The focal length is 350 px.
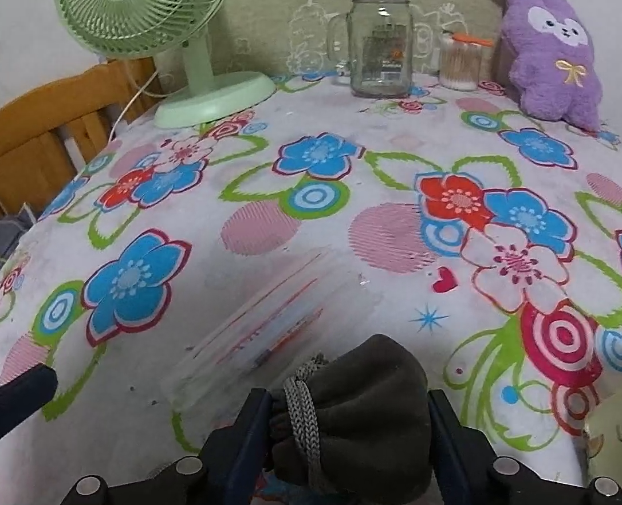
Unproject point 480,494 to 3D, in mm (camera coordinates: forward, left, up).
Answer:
(58, -37, -53)

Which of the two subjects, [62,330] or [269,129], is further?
[269,129]

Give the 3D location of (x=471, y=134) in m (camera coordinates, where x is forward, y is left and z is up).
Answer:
(0.306, -0.151, 0.121)

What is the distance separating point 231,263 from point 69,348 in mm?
120

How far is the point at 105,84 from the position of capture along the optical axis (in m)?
0.502

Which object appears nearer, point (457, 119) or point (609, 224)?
point (609, 224)

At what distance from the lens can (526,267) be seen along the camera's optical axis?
0.176 meters

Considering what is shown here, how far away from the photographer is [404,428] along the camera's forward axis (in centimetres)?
9.0

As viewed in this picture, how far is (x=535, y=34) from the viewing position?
1.028 ft

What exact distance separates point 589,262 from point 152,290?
277 mm

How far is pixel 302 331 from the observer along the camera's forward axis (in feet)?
0.513

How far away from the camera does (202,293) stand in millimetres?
194

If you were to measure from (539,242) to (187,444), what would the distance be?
9.05 inches

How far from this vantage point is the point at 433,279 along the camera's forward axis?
0.180 metres

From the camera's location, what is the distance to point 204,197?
268 millimetres

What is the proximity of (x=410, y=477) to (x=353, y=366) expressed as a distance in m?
0.041

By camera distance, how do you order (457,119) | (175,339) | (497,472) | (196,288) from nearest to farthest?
(497,472)
(175,339)
(196,288)
(457,119)

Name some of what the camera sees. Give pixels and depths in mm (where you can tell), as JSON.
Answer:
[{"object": "green fan", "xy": [150, 14]}, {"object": "flowered tablecloth", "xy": [293, 237], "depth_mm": 217}, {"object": "clear plastic packet", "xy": [259, 340]}, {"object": "purple plush toy", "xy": [554, 60], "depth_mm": 306}, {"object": "dark grey drawstring pouch", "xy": [367, 421], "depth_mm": 94}, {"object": "cotton-swab cup", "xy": [459, 63], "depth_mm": 388}]
